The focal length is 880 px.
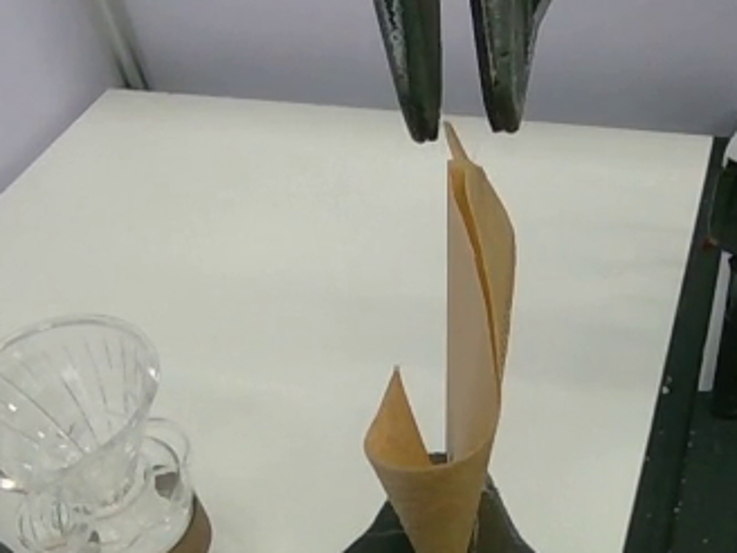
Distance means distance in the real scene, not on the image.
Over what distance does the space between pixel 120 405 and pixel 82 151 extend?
0.629 m

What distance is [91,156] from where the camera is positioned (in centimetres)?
100.5

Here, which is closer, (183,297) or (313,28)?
(183,297)

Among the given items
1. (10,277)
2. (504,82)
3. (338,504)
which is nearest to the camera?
(504,82)

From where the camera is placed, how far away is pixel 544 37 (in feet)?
2.997

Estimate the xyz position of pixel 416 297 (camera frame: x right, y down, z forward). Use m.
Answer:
(0.041, 0.019, 0.744)

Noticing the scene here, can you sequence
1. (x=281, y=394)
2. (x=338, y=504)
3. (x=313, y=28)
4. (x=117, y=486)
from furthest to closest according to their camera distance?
(x=313, y=28) > (x=281, y=394) > (x=338, y=504) > (x=117, y=486)

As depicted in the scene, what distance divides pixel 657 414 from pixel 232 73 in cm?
70.0

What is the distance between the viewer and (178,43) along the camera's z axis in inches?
43.23

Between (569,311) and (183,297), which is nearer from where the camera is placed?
(569,311)

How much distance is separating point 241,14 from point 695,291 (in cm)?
61.0

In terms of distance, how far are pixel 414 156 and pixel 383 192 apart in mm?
62

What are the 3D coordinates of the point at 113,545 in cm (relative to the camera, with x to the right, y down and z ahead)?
(-12.9, 13.6, 44.4)

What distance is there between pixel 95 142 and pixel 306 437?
0.527 metres

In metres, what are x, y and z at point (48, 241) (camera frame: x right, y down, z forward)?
(-0.312, -0.032, 0.894)

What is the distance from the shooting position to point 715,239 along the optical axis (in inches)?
22.71

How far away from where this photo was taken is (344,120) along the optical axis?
3.195ft

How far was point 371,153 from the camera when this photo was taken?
916mm

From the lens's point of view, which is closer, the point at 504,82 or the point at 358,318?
the point at 504,82

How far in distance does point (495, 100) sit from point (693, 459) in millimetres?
483

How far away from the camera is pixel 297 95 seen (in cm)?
107.9

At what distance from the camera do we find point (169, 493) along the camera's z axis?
1.512ft

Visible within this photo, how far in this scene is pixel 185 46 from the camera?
1.098m
